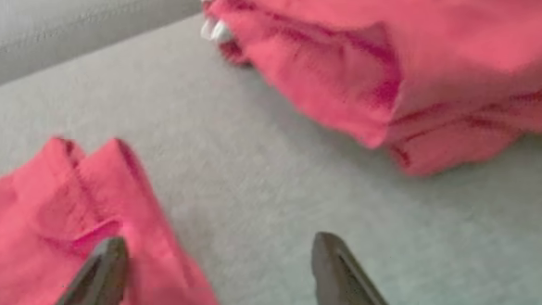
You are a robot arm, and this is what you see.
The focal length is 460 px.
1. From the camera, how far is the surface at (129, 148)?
~138mm
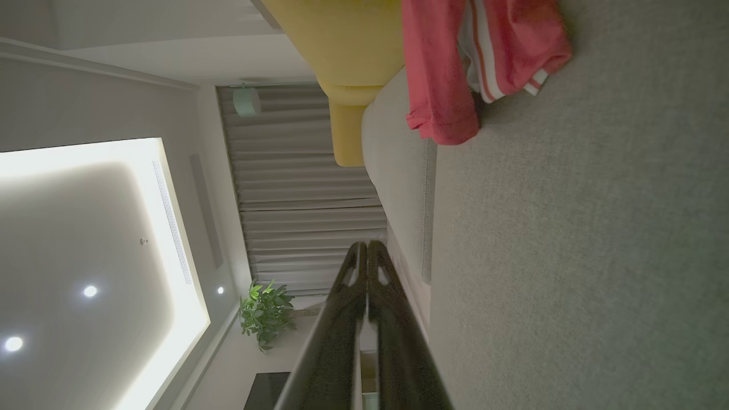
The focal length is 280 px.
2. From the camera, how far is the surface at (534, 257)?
~170mm
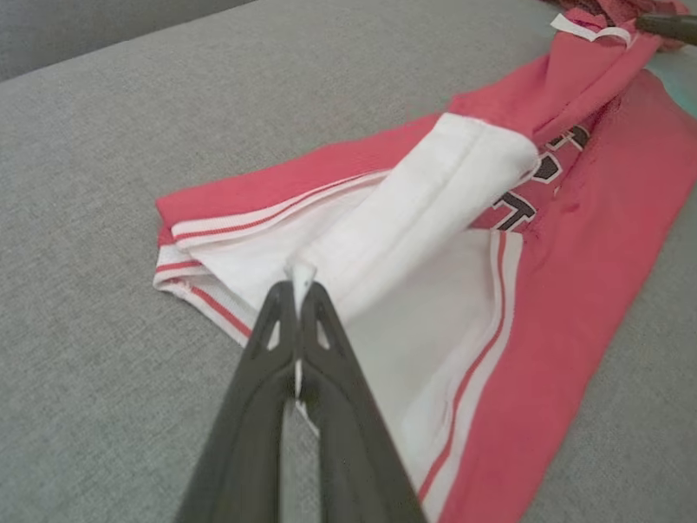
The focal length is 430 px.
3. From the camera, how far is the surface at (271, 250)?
~179mm
